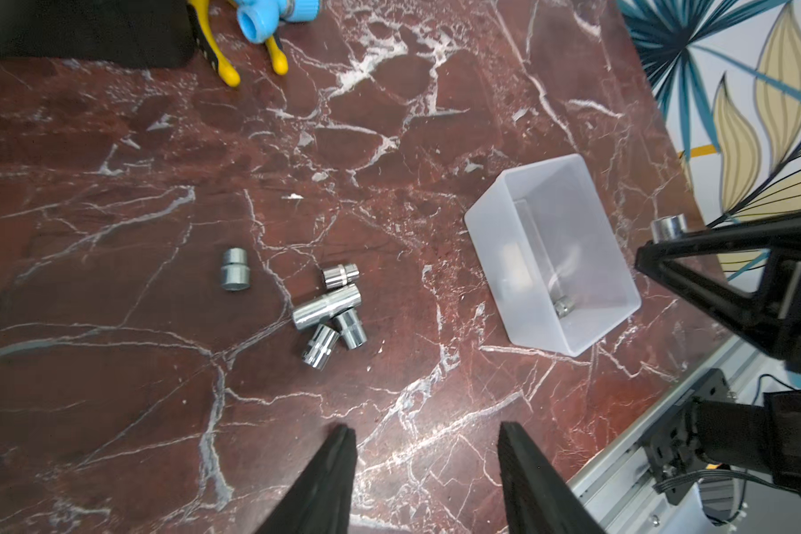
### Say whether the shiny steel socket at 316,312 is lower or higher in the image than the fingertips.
higher

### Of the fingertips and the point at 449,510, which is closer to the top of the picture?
the fingertips

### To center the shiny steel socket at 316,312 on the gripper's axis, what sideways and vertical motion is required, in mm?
76 millimetres left, then 33 millimetres down

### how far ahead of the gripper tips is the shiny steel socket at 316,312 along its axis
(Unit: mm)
approximately 110 millimetres

